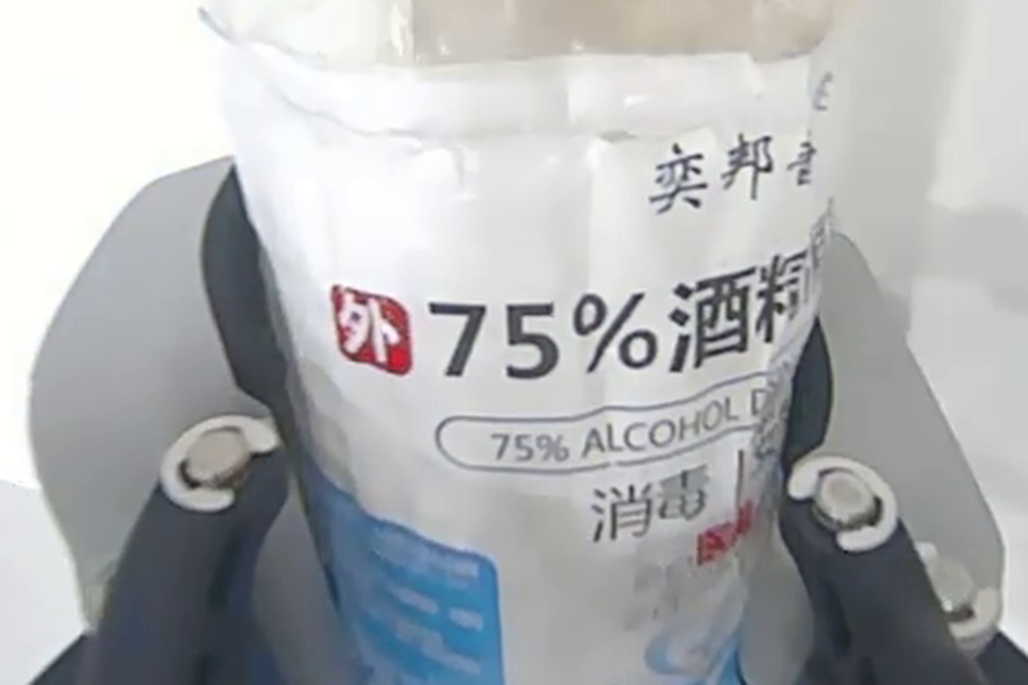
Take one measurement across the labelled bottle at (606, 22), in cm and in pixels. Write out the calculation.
Real size ≈ 4.9 cm
Edge pixels: (213, 22), (839, 22)
Size in pixels = 839 − 213 = 626 px
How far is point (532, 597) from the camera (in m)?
0.095
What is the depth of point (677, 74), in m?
0.073
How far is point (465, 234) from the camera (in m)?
0.077
